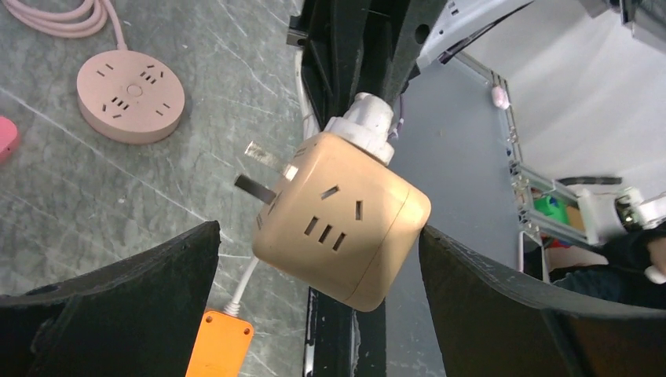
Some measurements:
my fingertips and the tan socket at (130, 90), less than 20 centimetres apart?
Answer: No.
